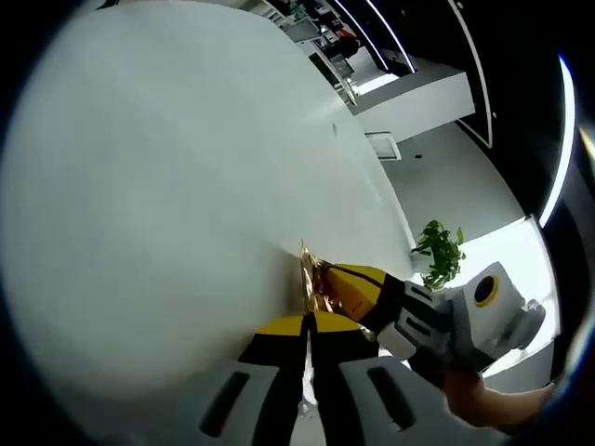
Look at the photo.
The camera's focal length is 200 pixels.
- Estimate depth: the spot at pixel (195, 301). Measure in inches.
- 3 in.
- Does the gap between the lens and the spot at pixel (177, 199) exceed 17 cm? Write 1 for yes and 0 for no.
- 0
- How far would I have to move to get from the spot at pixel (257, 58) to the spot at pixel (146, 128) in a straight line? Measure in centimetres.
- 27 cm.
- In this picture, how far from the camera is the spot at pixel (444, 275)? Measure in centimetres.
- 76 cm.
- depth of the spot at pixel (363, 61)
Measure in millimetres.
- 3821 mm.
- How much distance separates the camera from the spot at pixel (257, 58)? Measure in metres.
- 0.24 m.
